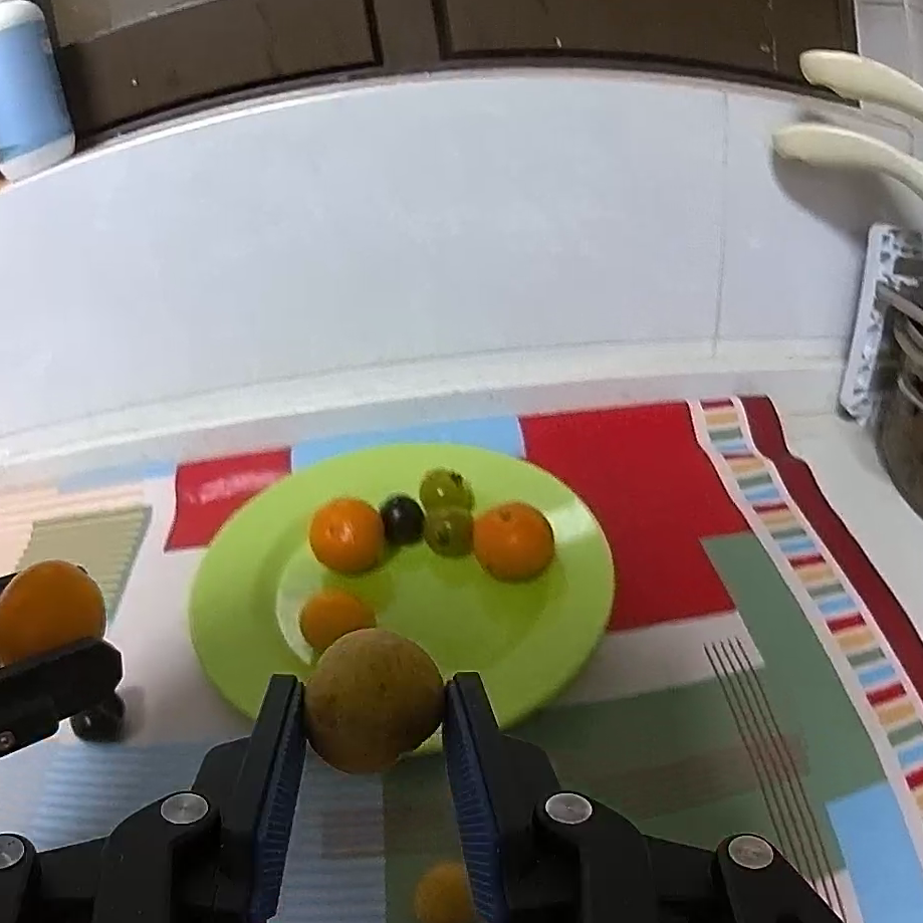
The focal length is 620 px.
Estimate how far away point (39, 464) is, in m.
0.434
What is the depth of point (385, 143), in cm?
31.2
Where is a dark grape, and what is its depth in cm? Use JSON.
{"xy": [402, 519], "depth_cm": 33.7}
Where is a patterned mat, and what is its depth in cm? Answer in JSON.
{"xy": [816, 739], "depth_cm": 21.3}
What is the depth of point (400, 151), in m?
0.314
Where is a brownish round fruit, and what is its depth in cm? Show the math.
Pixel: (374, 708)
Edges: (318, 754), (422, 649)
Span in the image = sqrt((422 - 318)^2 + (754 - 649)^2) = 148 px
Real span ≈ 2.7 cm
Depth = focal length * real span / span in the image = 620 * 2.7 / 148 = 11.3 cm
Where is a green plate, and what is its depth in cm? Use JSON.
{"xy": [566, 630], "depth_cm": 27.0}
